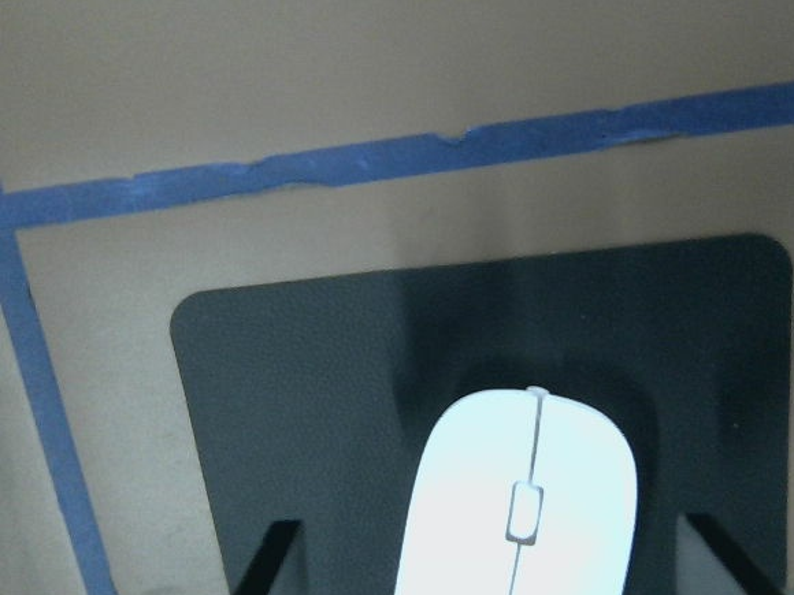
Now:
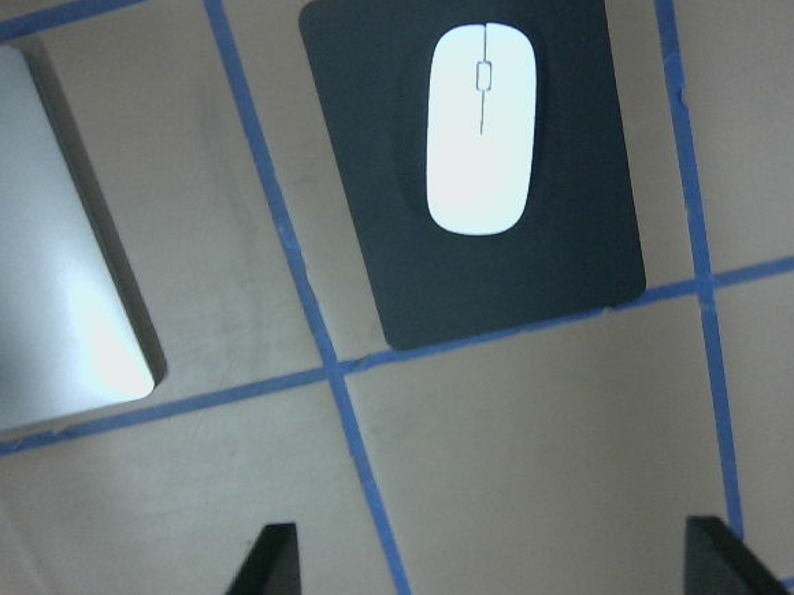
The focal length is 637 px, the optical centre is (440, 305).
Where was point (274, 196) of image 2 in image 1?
out of view
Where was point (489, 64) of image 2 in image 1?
[538, 493]
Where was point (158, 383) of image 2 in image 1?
out of view
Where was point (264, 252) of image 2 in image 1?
out of view
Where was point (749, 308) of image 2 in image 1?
out of view
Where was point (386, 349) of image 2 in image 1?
out of view
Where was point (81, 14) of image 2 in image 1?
out of view
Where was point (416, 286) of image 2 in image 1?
out of view
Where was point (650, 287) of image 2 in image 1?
out of view
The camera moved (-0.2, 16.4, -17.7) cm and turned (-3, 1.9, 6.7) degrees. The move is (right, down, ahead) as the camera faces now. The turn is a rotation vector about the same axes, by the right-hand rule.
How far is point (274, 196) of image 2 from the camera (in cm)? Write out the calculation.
Same point in image 1: out of view, so can't triangulate
Depth by eye ≈ 37.5 cm
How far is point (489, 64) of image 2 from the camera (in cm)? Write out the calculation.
Same point in image 1: (538, 493)
Lens distortion: small
With the camera's turn undone = (538, 493) rotated by (3, -1.9, -6.7) degrees = (534, 445)
Disparity in y = 445 - 64 = 381 px
Pixels from centre = 445 - 305 = 140 px
Depth = (focal length × move down - pixels from centre × move ahead) / disparity = (637 × 16.4 - 140 × (-17.7)) / 381 = (10446.8 - (-2478)) / 381 = 12924.8 / 381 = 33.9 cm
